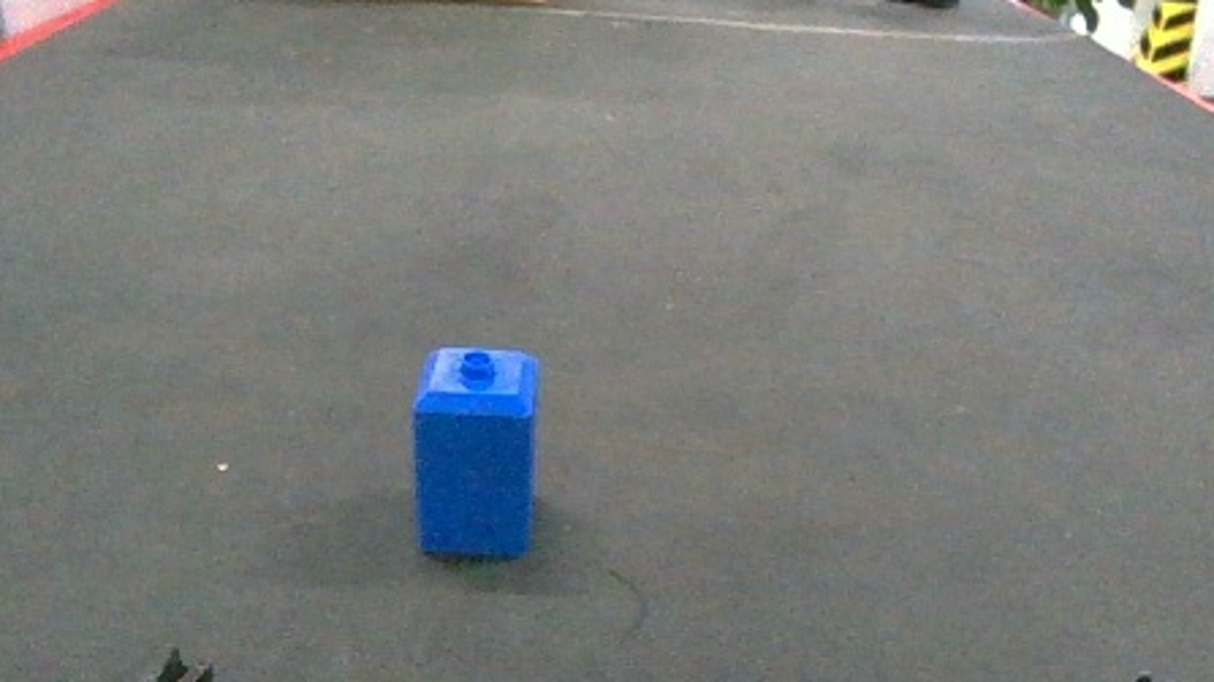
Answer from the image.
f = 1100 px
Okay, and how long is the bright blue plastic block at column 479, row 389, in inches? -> 3.2 in
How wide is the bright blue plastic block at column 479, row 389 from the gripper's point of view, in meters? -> 0.044 m
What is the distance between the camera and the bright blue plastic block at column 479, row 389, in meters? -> 0.411 m
